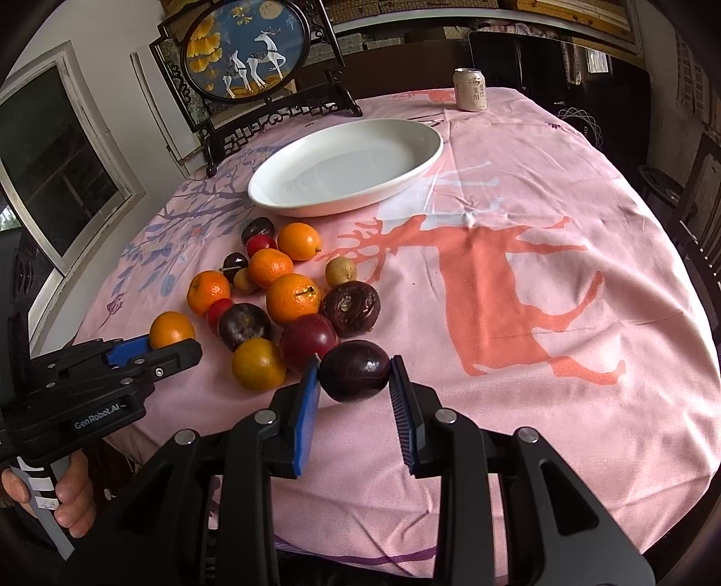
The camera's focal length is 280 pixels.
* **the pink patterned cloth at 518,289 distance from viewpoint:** 17 cm.
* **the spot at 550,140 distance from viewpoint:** 29 cm.
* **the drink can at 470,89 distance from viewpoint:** 39 cm.
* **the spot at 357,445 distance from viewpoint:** 13 cm.
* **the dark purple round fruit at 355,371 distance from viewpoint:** 11 cm.
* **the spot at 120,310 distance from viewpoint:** 30 cm.
